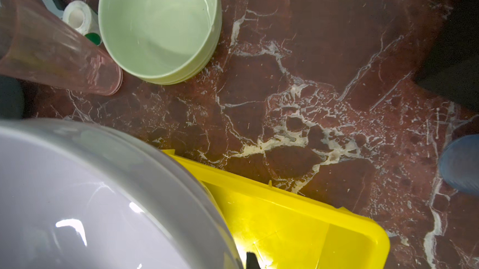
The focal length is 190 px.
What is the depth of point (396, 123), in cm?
24.5
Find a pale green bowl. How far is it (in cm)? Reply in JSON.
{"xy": [160, 30], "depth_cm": 28.8}
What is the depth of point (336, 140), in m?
0.258
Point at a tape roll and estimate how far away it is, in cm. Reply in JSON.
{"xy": [79, 16], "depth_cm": 29.4}
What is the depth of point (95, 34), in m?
0.303
